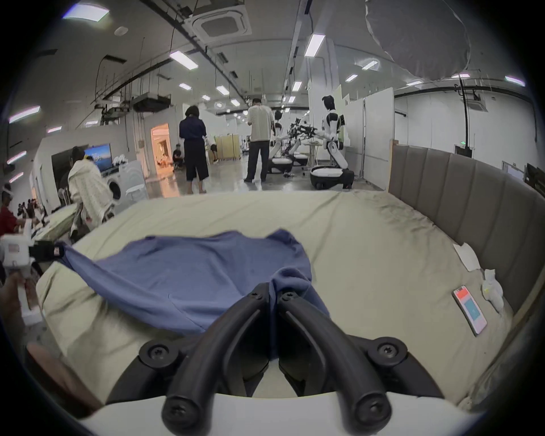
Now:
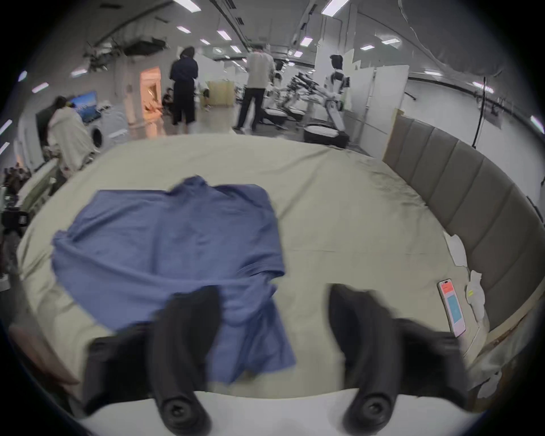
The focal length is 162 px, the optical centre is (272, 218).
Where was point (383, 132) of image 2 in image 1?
[383, 159]
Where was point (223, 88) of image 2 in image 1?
[229, 142]
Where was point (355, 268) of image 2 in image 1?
[378, 295]
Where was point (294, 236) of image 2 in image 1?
[326, 279]
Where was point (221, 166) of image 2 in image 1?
[250, 225]
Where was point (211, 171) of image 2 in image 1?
[243, 227]
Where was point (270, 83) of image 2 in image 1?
[272, 134]
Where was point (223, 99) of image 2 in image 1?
[230, 152]
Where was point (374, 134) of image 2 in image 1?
[375, 163]
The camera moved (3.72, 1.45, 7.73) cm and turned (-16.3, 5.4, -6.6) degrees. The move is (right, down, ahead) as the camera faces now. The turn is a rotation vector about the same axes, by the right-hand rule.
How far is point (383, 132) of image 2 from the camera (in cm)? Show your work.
In image 1: (383, 159)
Lens distortion: too large to triangulate
Estimated depth ≈ 196.6 cm
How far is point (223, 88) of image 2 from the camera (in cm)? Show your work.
In image 1: (229, 142)
Lens distortion: too large to triangulate
Estimated depth ≈ 536.5 cm
